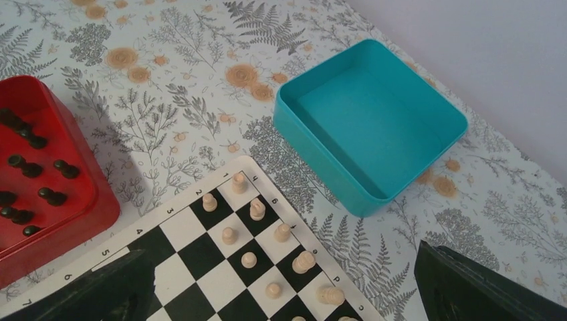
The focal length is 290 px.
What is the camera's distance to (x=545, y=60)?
349 millimetres

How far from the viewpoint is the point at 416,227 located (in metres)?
0.350

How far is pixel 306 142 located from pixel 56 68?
356mm

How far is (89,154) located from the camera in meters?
0.313

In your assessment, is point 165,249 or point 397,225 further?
point 397,225

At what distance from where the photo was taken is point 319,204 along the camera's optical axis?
0.348 meters

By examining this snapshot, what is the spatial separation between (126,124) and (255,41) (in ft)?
0.754

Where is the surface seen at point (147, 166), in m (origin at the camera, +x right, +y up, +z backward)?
(-0.164, -0.004, -0.342)

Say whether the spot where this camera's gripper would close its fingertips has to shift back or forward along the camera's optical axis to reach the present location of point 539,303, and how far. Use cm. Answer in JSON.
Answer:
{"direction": "back", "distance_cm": 3.8}

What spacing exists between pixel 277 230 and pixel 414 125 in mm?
249

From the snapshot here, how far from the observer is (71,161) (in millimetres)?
330

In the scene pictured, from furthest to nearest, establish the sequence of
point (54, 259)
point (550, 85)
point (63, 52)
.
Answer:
point (63, 52) → point (550, 85) → point (54, 259)

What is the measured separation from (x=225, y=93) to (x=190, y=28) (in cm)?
14.0

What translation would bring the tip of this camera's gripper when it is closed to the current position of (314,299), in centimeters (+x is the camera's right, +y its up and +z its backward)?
(2.9, -10.9, -20.4)

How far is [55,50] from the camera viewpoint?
399 millimetres

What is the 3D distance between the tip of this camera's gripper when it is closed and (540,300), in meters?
0.063

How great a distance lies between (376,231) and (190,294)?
0.711ft

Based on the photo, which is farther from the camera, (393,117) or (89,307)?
(393,117)

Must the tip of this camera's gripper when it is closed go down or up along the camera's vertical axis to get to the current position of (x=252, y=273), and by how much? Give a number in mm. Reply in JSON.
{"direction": "down", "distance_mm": 83}

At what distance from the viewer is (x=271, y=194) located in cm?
34.4

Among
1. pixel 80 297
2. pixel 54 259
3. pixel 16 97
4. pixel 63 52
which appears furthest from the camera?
pixel 63 52

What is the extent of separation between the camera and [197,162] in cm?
35.2

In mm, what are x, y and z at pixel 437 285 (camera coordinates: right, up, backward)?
(48, -38, -89)

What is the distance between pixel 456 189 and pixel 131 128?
0.430 m

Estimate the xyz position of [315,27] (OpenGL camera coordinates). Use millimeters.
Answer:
(51, 229, -484)

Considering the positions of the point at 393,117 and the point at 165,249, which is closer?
the point at 165,249

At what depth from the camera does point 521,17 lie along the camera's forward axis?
0.346 meters
